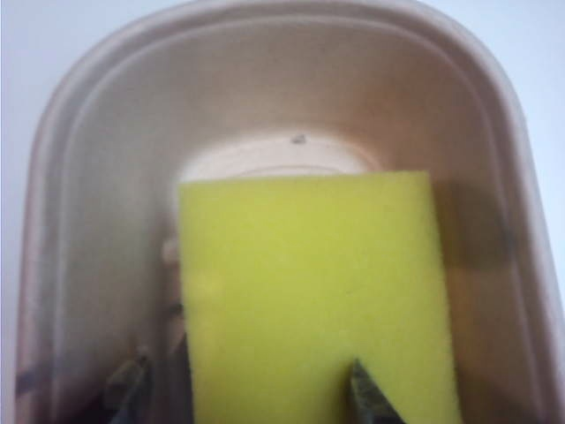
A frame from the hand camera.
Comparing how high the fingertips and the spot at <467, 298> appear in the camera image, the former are lower.
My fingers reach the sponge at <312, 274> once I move 0.6 inches right, 0.7 inches up and 0.5 inches forward.
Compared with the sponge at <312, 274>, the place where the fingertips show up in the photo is lower.
